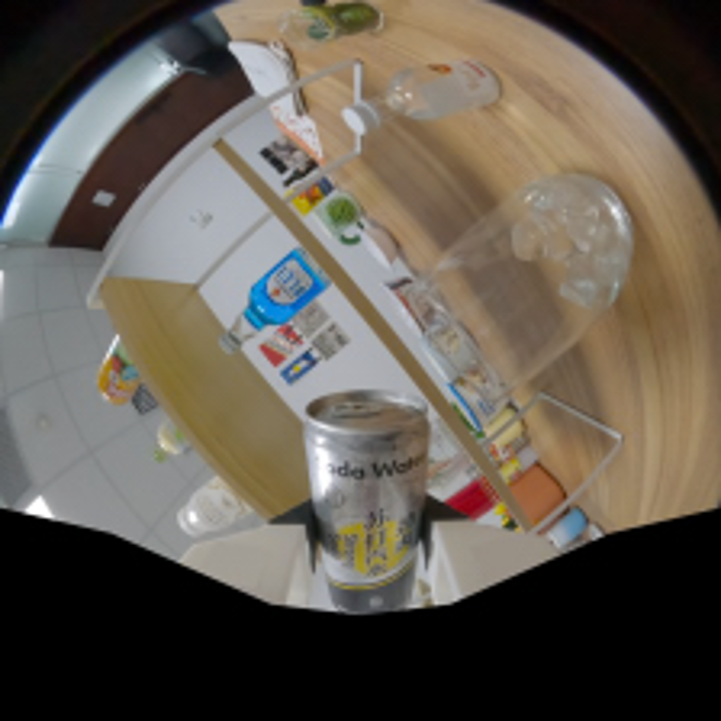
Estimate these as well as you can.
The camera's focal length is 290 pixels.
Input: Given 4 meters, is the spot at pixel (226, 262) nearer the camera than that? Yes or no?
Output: Yes
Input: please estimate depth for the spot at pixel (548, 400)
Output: 0.380 meters
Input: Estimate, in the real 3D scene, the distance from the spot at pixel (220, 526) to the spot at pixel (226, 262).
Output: 2.138 meters
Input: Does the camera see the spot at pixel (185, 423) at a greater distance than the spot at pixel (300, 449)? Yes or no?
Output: No
